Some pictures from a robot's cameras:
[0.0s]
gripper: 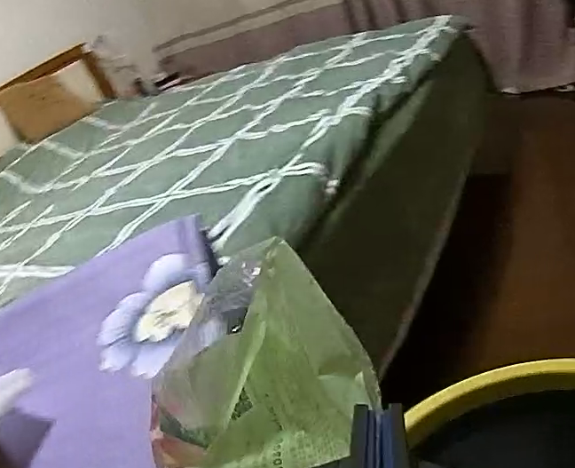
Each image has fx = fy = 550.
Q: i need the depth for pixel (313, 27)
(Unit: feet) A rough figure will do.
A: 10 feet
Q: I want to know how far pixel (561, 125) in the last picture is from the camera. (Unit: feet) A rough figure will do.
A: 7 feet
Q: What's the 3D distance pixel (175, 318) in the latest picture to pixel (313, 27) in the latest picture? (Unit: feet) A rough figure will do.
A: 9 feet
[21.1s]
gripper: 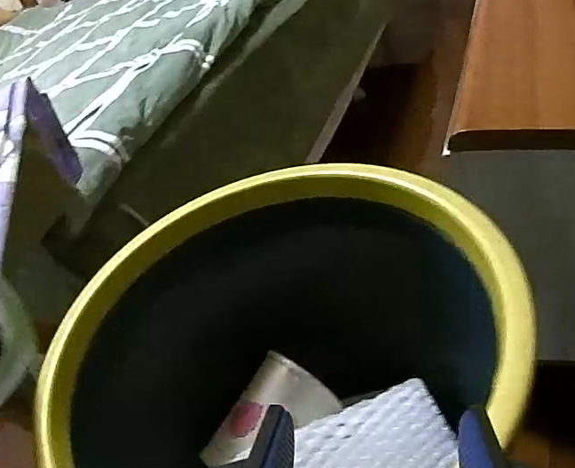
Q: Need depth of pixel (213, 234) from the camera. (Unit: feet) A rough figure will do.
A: 1 foot
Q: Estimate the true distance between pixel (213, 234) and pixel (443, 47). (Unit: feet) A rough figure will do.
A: 7 feet
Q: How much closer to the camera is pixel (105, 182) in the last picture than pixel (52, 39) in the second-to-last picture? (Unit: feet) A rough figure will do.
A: 7 feet
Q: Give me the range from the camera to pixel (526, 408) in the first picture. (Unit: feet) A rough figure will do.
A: 1 foot
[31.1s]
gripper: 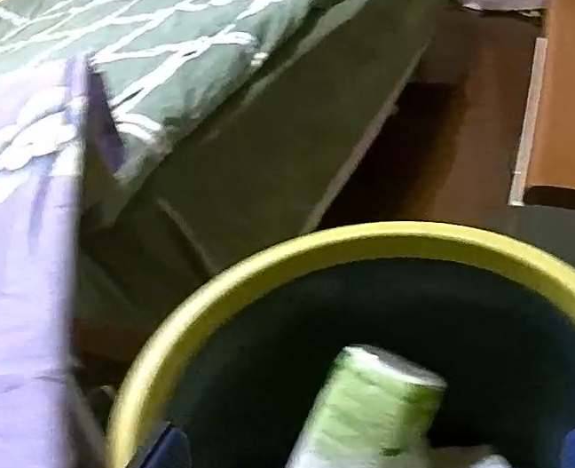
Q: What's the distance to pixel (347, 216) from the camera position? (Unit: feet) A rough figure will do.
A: 5 feet
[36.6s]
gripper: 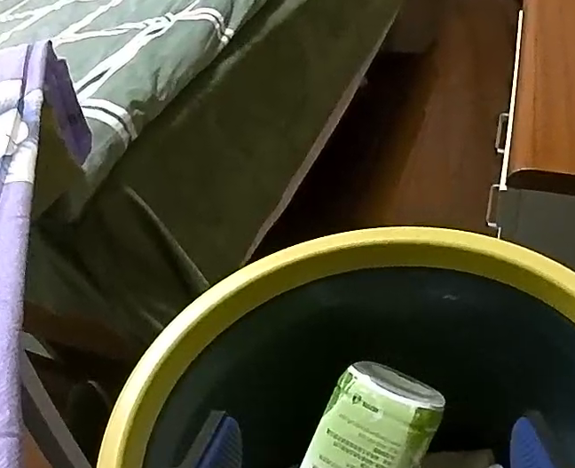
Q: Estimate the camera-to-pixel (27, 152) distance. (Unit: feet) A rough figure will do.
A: 1 foot
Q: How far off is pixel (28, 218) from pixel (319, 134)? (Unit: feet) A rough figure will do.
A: 3 feet
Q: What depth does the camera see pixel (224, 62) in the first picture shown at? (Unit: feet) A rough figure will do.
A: 11 feet
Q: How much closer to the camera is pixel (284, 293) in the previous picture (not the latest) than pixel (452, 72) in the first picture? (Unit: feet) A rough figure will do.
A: 4 feet
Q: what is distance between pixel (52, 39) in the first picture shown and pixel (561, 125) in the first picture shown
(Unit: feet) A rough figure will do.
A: 9 feet
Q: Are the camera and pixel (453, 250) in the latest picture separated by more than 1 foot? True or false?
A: false
